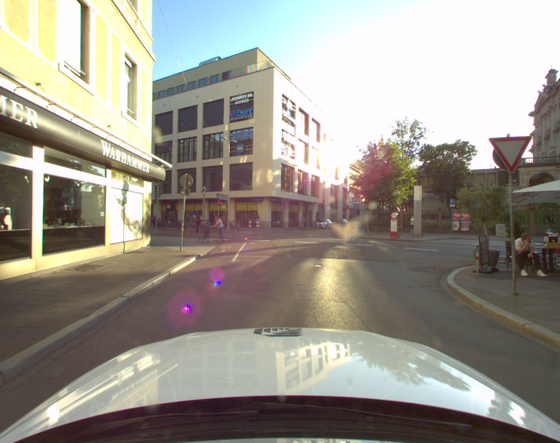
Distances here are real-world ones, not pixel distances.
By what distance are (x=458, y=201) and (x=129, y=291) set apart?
428 inches

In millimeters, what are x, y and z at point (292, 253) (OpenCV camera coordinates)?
(511, 1294, 12072)

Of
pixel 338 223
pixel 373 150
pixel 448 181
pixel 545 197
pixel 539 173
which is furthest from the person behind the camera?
pixel 448 181

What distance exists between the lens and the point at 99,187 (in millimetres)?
9705

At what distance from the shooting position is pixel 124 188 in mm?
11015

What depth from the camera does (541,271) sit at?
27.7 feet

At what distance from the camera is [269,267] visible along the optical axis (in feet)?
29.3

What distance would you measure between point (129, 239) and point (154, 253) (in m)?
1.16

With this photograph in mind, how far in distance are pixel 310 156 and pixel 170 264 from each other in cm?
3847

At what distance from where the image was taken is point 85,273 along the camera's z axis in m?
7.49

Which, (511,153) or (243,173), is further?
(243,173)

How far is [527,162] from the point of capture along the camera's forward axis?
120 feet

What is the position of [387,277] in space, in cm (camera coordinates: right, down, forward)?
(284, 145, 796)

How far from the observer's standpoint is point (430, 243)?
18944 mm

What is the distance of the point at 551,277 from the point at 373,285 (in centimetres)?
503

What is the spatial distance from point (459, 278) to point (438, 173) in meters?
64.7

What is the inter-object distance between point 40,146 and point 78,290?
354 centimetres

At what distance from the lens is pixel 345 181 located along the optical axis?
68.5 m

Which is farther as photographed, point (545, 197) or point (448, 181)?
point (448, 181)

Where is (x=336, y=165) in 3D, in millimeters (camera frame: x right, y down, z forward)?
(11856, -11681, 62195)

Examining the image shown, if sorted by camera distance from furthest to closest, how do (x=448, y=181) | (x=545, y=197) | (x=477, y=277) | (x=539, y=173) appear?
1. (x=448, y=181)
2. (x=539, y=173)
3. (x=545, y=197)
4. (x=477, y=277)

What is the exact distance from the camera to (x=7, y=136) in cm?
615
